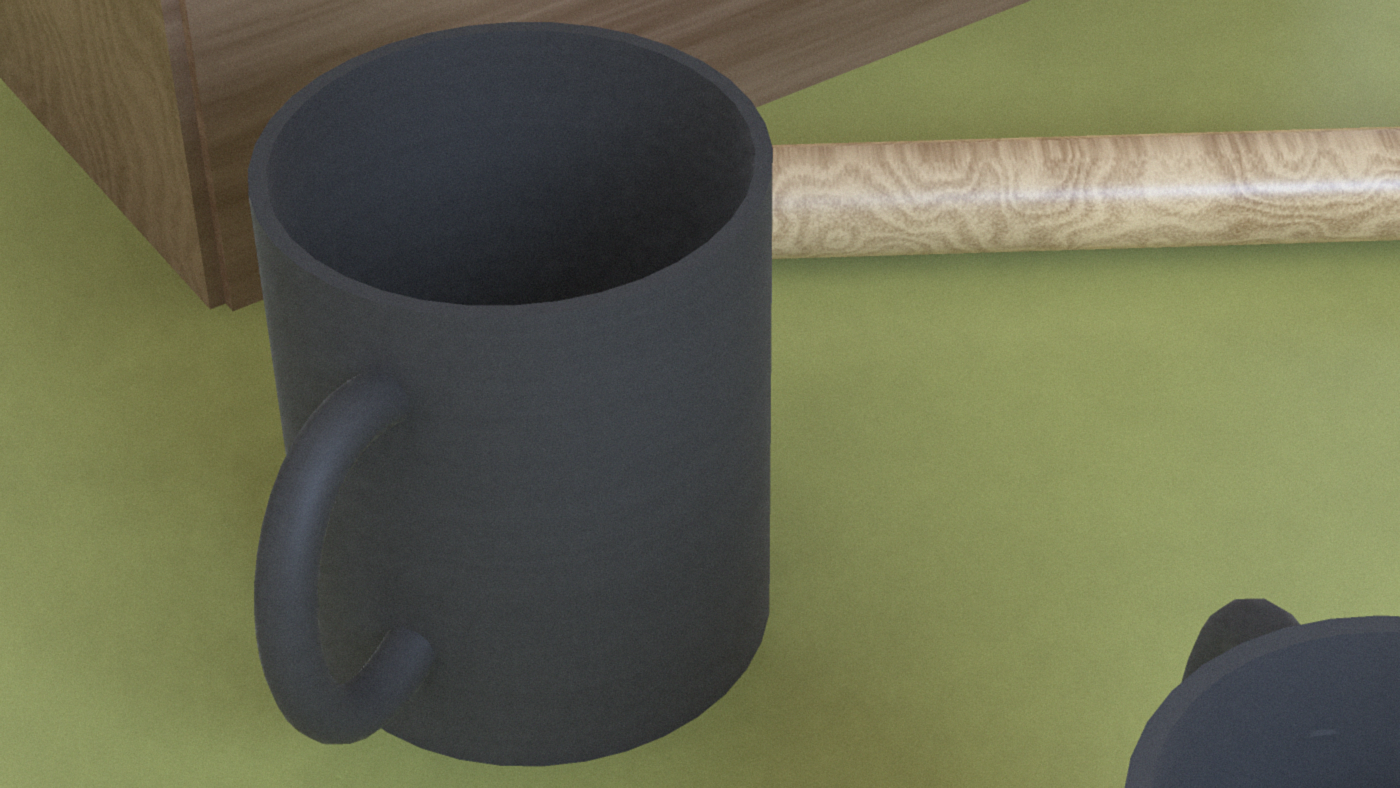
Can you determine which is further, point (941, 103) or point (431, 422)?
point (941, 103)

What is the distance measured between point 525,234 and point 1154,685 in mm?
144

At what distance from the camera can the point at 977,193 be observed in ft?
1.88

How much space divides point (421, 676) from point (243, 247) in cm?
14.8

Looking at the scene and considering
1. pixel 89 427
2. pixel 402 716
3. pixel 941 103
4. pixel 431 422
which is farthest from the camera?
pixel 941 103

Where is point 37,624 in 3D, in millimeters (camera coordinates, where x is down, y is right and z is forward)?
(44, -125, 502)

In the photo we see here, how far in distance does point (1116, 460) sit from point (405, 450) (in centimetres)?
16.8

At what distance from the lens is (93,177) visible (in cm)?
61.6

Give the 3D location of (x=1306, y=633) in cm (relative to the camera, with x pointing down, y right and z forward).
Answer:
(3.1, 7.7, 33.9)

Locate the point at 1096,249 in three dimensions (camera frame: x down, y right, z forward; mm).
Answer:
(-32, 88, 591)

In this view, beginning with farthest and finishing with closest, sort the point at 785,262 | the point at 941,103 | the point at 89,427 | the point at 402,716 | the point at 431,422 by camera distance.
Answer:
1. the point at 941,103
2. the point at 785,262
3. the point at 89,427
4. the point at 402,716
5. the point at 431,422

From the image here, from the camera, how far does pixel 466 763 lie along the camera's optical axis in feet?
1.55

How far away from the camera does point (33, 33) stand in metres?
0.61

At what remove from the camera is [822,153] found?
57.7cm

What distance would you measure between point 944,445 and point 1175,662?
73 millimetres

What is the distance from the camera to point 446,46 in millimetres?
474

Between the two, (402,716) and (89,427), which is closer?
(402,716)

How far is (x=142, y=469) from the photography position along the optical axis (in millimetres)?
537

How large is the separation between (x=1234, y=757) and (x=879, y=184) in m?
0.25

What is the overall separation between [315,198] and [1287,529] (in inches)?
7.82

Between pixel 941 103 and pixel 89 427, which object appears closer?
pixel 89 427

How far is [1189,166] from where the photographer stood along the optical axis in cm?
57.4

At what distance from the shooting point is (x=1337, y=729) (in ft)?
1.15
